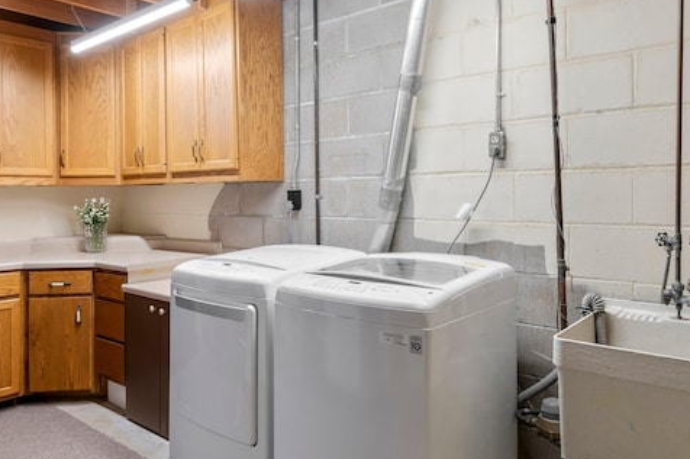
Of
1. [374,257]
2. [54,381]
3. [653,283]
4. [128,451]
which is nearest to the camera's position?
[653,283]

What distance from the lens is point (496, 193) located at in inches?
91.3

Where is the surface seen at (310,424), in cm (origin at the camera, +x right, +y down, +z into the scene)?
(-12, 69, 188)

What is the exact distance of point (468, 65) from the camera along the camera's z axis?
2.37m

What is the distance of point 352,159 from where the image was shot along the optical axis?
286 cm

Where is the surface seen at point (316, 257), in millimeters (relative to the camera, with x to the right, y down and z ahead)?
(-131, 129, 2488)

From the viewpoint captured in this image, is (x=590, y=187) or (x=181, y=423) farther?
(x=181, y=423)

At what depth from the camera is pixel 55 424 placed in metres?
3.15

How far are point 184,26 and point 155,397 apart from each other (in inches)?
87.5

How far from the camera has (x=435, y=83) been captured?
8.17ft

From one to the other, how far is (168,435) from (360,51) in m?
2.27

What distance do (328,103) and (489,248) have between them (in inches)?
49.2

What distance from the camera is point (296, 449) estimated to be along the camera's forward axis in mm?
1936

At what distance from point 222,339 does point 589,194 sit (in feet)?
5.27

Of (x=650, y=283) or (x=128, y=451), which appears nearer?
(x=650, y=283)

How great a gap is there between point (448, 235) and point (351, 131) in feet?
2.67

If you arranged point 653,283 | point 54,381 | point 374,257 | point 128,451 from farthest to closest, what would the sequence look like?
point 54,381 > point 128,451 > point 374,257 > point 653,283

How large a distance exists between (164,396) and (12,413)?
4.00 feet

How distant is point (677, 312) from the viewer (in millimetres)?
1683

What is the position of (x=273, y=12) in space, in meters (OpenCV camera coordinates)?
(-0.43, -1.30, 3.15)

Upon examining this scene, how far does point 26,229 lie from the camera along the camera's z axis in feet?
13.3

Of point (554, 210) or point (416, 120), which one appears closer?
point (554, 210)

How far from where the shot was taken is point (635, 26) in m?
1.93
